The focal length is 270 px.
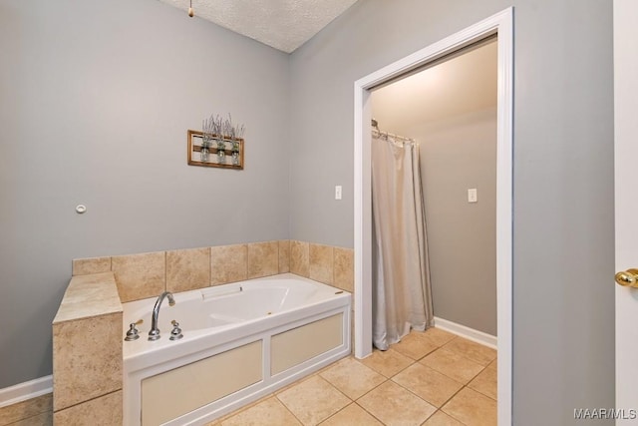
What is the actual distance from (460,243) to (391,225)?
0.66 metres

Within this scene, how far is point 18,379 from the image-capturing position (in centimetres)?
159

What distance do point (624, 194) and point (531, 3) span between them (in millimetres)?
921

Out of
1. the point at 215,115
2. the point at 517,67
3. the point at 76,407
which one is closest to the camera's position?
the point at 76,407

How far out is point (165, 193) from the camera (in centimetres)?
206

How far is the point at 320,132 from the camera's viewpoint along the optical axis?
239 cm

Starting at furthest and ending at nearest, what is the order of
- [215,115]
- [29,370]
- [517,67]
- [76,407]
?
[215,115] → [29,370] → [517,67] → [76,407]

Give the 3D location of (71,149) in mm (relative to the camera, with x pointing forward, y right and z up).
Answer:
(1716, -1571, 404)

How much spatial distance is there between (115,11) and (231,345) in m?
2.33

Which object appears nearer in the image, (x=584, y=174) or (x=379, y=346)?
(x=584, y=174)

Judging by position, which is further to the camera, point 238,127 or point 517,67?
point 238,127

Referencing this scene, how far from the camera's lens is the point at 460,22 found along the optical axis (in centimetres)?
144

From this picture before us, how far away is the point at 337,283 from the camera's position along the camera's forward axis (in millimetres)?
2217

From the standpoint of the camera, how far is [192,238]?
2182 mm

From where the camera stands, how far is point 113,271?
1.85m

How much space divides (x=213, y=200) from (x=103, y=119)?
896 millimetres

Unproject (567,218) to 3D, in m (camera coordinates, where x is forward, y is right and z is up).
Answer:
(1.10, 1.02, -0.02)

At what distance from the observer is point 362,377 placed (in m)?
1.82

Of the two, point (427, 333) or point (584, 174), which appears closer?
point (584, 174)

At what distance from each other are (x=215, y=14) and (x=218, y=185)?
134 cm

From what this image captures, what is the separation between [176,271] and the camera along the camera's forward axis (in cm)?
210

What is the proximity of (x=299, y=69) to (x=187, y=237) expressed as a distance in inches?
73.0

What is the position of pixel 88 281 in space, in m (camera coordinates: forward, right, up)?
(1.59, -1.36, -0.40)
